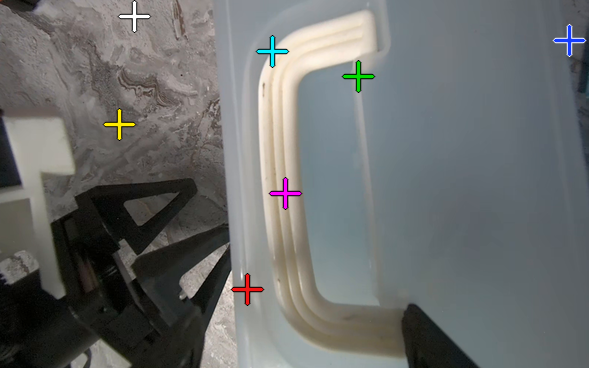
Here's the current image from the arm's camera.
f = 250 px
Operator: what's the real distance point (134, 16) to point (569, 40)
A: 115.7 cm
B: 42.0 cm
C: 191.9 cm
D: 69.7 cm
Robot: B
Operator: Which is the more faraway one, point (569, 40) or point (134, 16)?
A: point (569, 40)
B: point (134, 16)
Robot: B
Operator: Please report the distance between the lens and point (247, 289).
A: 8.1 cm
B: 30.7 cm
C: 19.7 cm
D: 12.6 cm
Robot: D
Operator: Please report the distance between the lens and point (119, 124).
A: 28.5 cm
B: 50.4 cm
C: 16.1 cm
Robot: A
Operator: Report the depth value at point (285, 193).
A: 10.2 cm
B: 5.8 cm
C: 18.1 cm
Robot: A
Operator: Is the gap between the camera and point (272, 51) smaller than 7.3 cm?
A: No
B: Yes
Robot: A
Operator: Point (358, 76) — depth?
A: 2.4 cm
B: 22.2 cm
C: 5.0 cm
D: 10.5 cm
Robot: D
